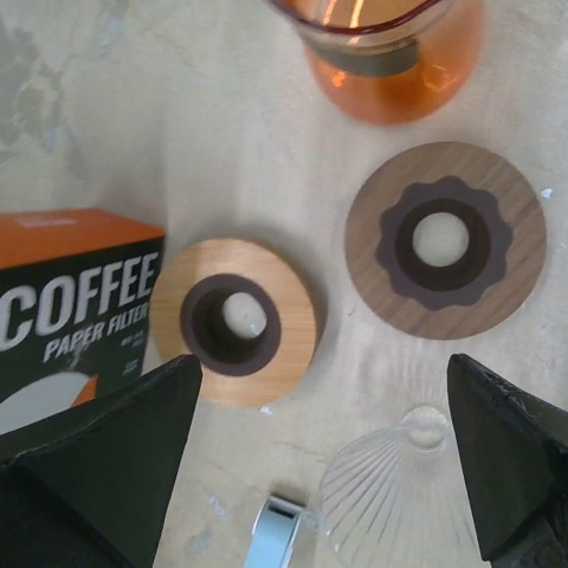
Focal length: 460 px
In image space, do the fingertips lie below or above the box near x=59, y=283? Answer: below
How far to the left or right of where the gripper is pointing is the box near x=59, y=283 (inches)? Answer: left 4.7 inches
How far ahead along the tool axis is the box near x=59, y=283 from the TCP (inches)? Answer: 2.3 inches
